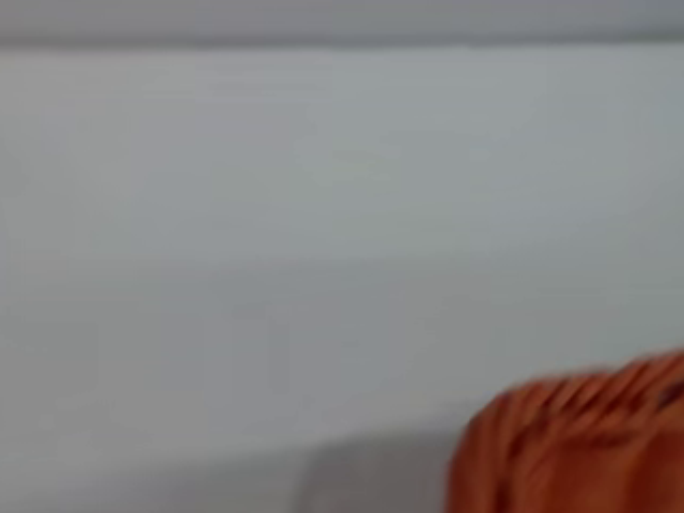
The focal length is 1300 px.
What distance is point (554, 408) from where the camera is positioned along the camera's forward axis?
0.864 feet

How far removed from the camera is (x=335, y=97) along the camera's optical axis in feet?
1.429

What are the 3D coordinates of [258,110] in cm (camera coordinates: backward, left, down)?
(-42.3, 2.7, -4.8)

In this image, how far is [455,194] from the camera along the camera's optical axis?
0.422m

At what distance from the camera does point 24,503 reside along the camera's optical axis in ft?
1.060

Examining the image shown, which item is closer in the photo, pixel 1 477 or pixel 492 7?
pixel 1 477

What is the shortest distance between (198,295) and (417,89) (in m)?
0.121

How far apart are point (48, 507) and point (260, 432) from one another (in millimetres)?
60

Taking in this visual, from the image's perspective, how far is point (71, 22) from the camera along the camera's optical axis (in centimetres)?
41.3

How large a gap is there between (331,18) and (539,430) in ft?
0.710

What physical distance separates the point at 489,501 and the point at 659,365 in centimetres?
5.0

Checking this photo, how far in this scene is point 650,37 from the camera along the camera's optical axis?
0.493 meters

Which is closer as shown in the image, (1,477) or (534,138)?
(1,477)

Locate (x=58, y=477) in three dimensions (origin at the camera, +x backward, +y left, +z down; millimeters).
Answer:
(-329, 71, 56)

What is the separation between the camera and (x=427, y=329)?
0.387 metres

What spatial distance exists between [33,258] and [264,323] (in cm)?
6.8

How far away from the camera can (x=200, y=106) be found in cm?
41.8

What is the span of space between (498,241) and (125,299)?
122 mm

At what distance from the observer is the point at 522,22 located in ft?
1.528

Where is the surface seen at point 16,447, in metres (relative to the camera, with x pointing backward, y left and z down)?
(-0.331, 0.083, 0.048)
